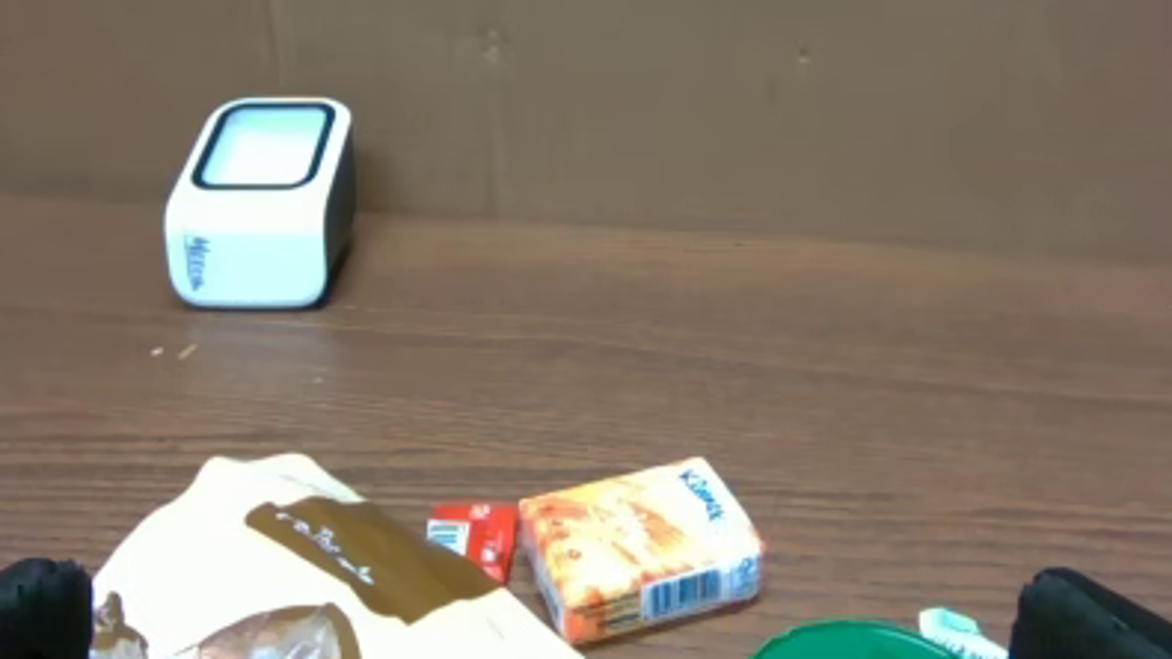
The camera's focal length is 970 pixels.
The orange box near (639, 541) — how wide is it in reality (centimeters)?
About 5.4 cm
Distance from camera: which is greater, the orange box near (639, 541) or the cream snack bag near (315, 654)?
The orange box
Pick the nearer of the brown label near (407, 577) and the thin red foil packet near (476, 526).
The brown label
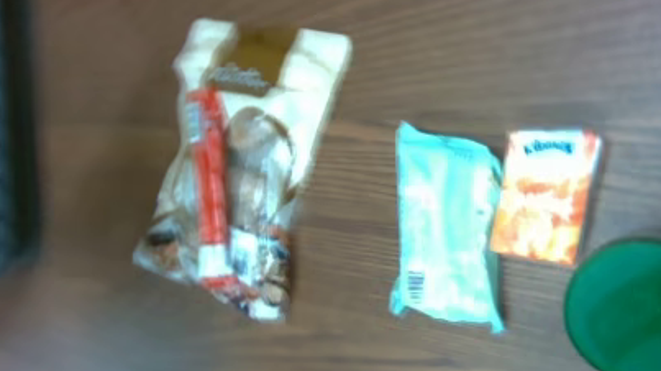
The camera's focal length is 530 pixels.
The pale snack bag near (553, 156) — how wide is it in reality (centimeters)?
About 4.7 cm
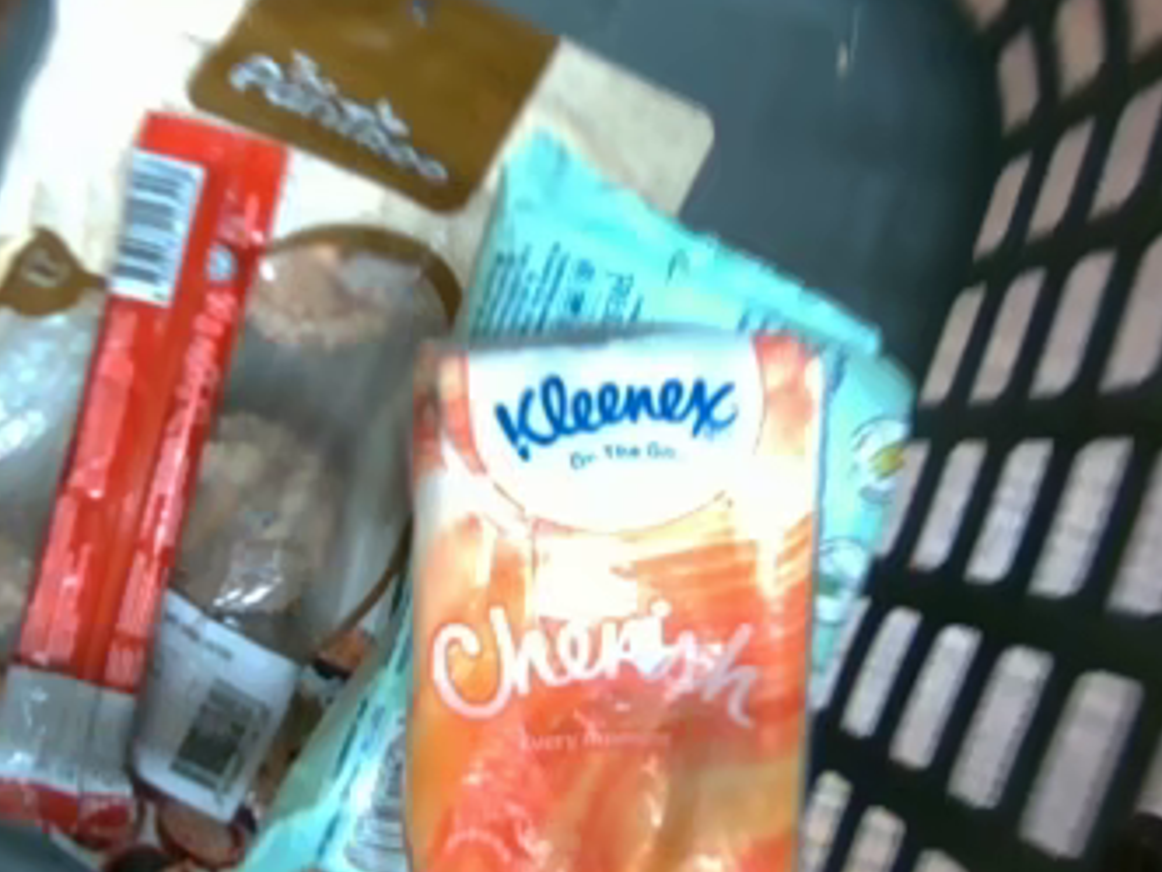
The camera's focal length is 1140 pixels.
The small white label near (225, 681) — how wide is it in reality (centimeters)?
About 2.9 cm
